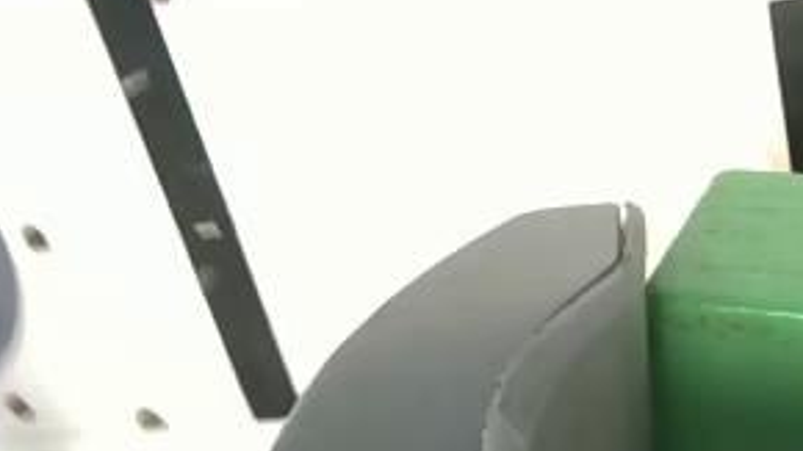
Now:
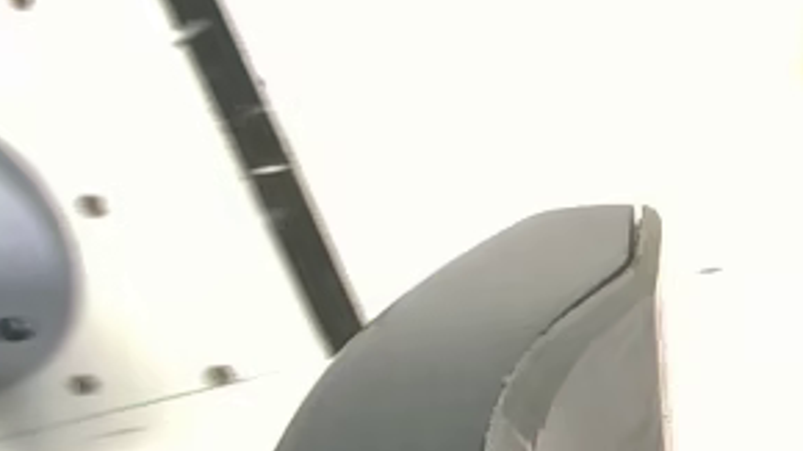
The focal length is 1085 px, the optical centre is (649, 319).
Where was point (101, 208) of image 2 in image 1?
[42, 242]
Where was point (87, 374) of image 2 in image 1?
[25, 400]
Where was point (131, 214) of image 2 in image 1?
[70, 251]
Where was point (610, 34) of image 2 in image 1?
[562, 142]
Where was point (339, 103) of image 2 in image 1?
[280, 173]
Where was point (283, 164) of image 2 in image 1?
[221, 224]
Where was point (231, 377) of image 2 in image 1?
[160, 423]
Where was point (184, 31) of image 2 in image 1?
[128, 81]
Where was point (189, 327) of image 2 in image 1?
[123, 368]
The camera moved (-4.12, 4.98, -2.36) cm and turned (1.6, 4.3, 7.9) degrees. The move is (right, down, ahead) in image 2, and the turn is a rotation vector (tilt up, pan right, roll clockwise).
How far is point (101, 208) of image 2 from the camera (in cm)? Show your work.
Match in image 1: (42, 242)
Lens distortion: small
With the camera's turn undone = (42, 242) rotated by (-1.6, -4.3, -7.9) degrees = (-72, 363)
Shift in x = -72 - 101 = -173 px
Pixels from centre = -72 - 649 = -721 px
Depth = (focal length * move right - pixels from centre * move ahead) / shift = (1085 * (-4.12) - (-721) * (-2.36)) / (-173) = (-4470.2 - 1701.56) / (-173) = -6171.76 / (-173) = 35.7 cm
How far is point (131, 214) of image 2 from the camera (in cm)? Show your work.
Match in image 1: (70, 251)
Lens distortion: small
With the camera's turn undone = (70, 251) rotated by (-1.6, -4.3, -7.9) degrees = (-41, 368)
Shift in x = -41 - 131 = -172 px
Pixels from centre = -41 - 649 = -690 px
Depth = (focal length * move right - pixels from centre * move ahead) / shift = (1085 * (-4.12) - (-690) * (-2.36)) / (-172) = (-4470.2 - 1628.4) / (-172) = -6098.6 / (-172) = 35.5 cm
